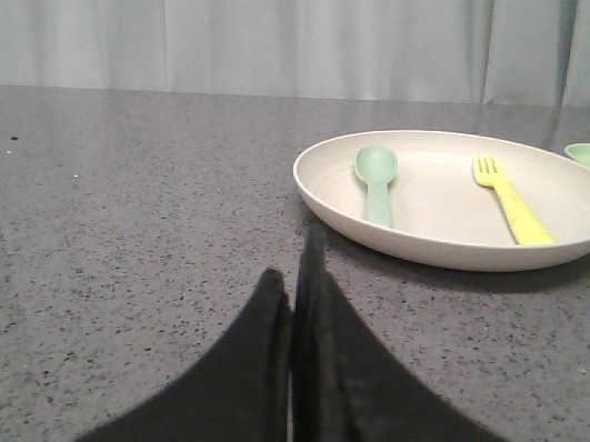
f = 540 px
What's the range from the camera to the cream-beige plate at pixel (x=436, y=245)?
Depth: 29.8 cm.
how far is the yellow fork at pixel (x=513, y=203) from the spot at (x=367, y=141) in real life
That's roughly 13.8 cm.
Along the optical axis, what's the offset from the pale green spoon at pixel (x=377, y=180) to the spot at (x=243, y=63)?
The spot at (x=243, y=63) is 31.9 cm farther back.
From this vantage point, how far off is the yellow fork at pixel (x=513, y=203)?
39.3 cm, roughly.
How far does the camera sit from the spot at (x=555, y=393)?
The camera is 23.5 cm from the spot at (x=555, y=393).
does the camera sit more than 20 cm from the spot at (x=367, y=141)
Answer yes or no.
Yes
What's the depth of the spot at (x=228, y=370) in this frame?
Around 7.9 cm.
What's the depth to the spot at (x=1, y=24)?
The depth is 73.9 cm.
